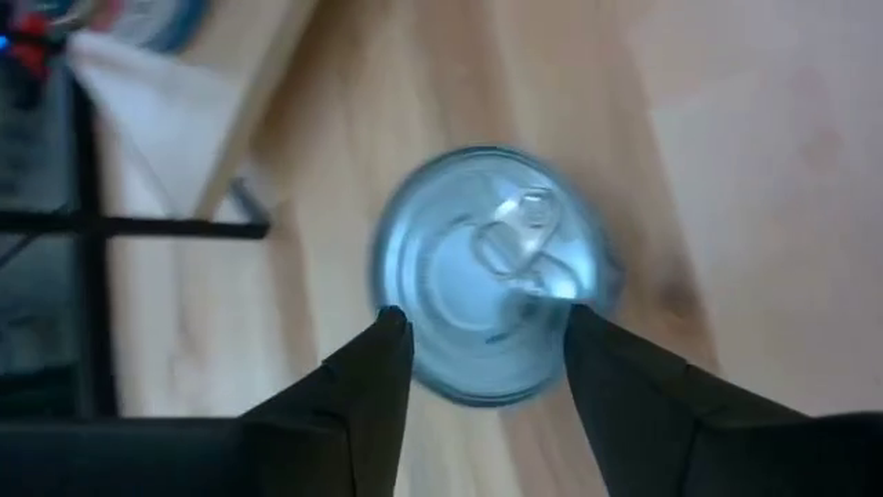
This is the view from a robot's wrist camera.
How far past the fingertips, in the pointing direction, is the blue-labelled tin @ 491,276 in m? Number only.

0.019

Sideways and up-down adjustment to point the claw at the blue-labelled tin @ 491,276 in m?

0.003 right, 0.006 up

